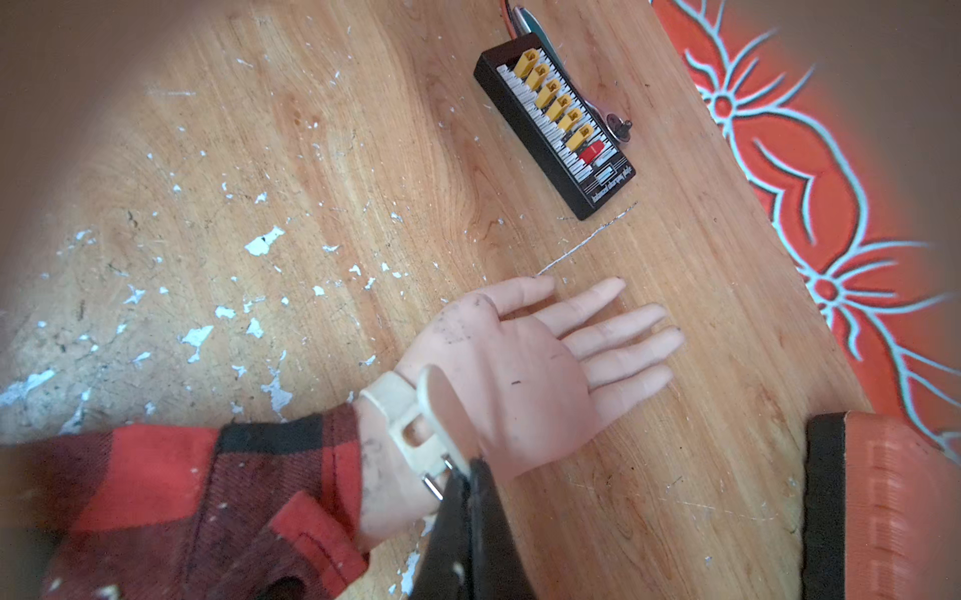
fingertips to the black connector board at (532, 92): 1.8 in to the right, 4.0 in up, 9.6 in forward
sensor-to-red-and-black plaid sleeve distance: 3.7 in
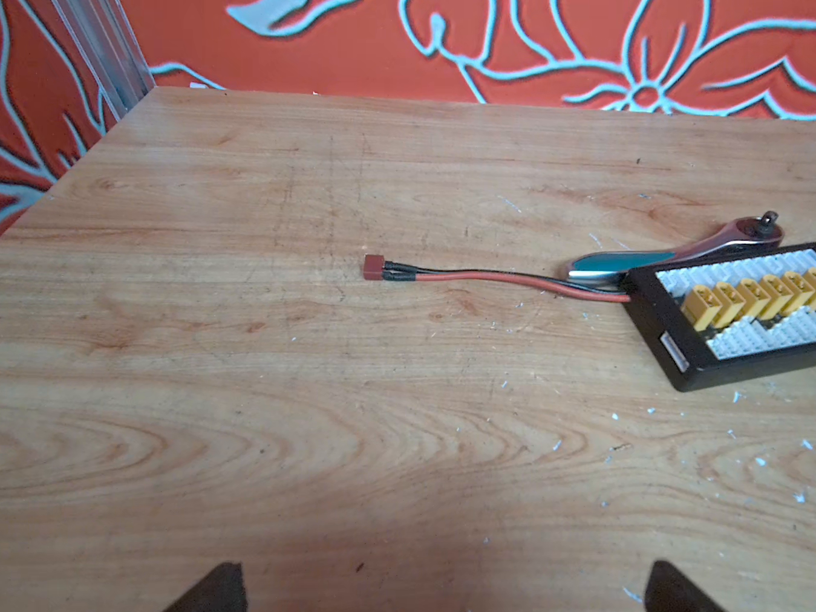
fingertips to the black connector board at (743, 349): 5.7 in to the right, 0.0 in up, 4.4 in forward
